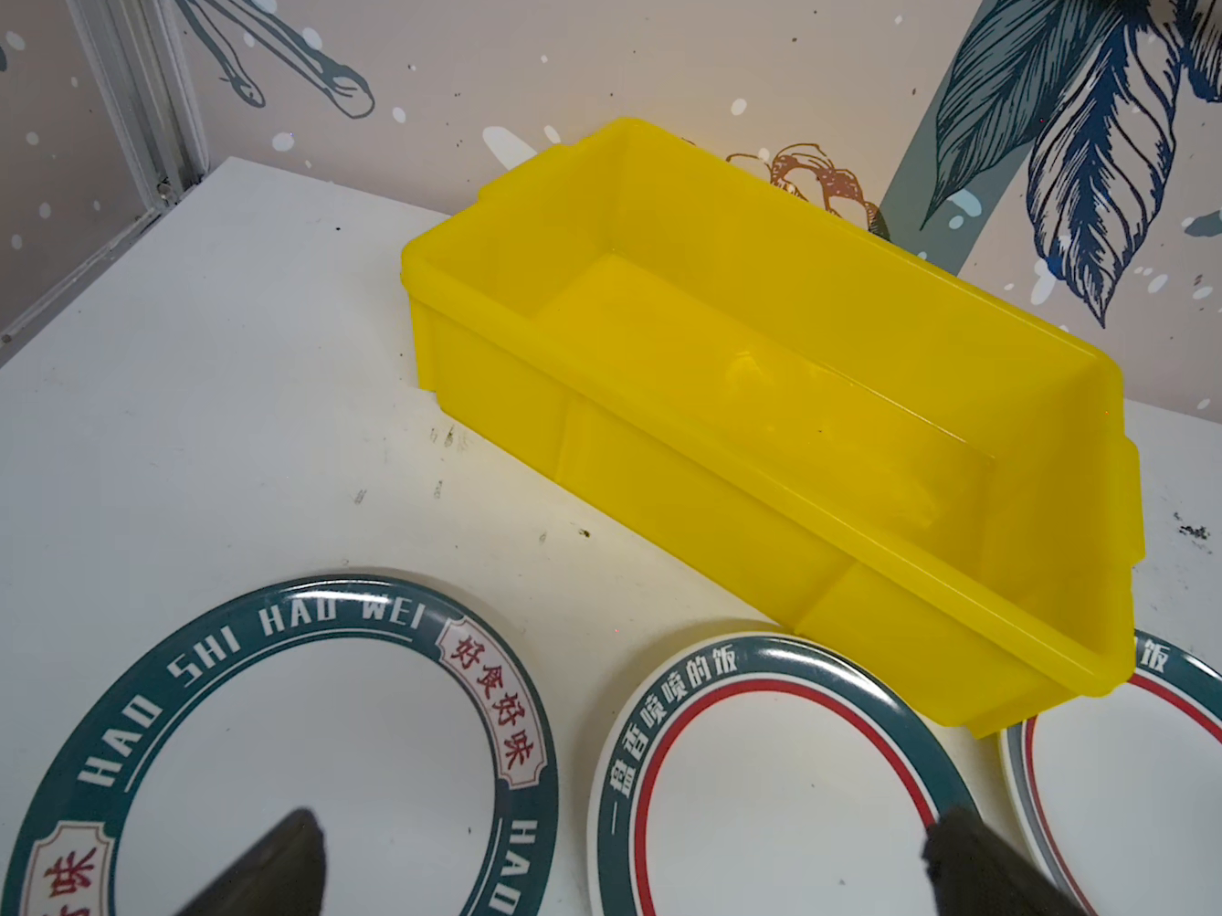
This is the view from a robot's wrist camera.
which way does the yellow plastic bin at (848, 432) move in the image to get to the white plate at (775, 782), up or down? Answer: down
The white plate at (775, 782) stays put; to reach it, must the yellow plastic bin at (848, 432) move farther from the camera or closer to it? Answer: closer
